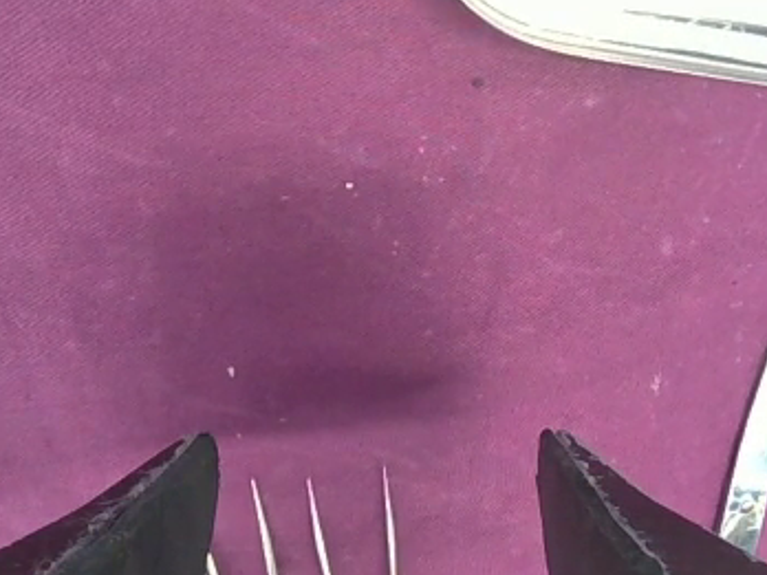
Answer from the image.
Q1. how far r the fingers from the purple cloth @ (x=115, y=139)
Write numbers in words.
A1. Seven centimetres

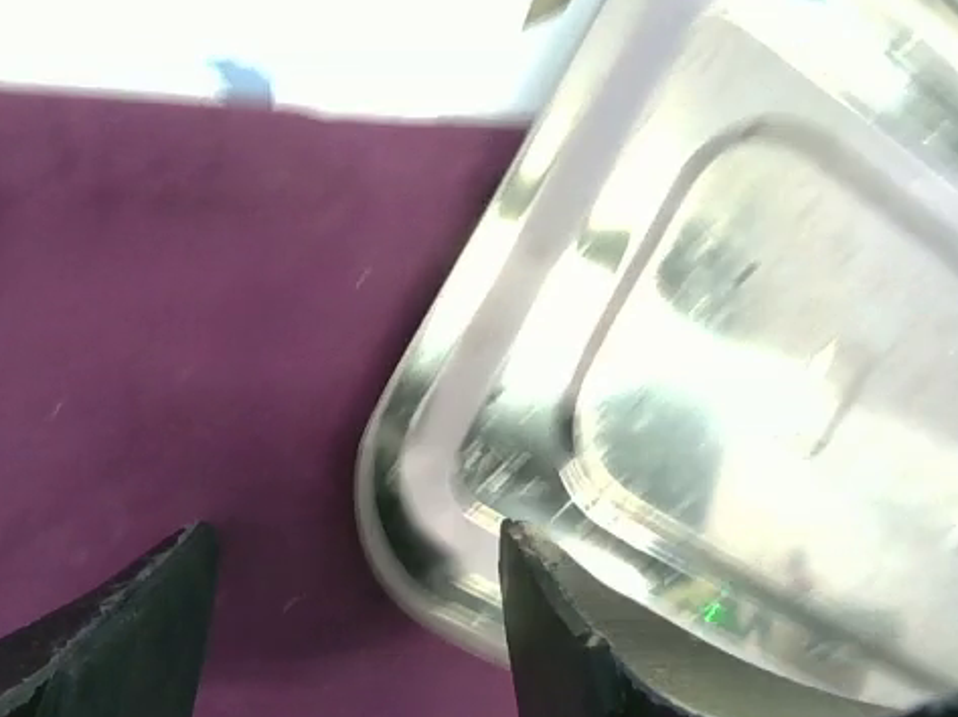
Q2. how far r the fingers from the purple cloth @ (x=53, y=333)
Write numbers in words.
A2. Seven centimetres

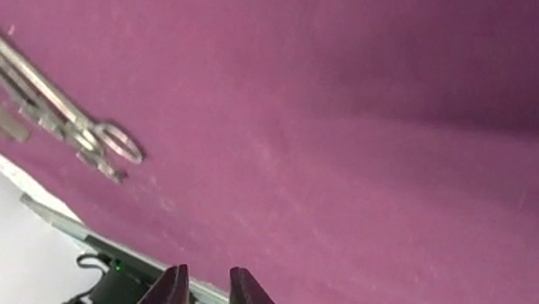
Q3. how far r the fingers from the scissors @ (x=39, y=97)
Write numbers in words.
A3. Twenty centimetres

